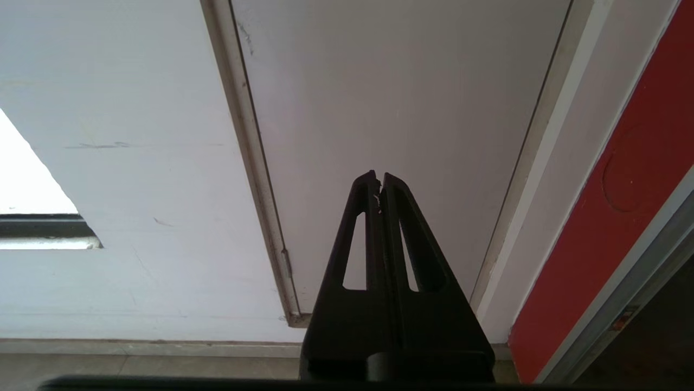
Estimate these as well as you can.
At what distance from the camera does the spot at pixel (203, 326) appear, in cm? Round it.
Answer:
133
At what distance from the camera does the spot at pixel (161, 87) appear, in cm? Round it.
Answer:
67
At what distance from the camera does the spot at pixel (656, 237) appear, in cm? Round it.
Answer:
56
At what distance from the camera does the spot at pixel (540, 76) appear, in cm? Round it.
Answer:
64
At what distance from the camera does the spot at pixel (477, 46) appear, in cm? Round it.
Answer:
61
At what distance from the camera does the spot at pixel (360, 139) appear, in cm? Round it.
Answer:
76
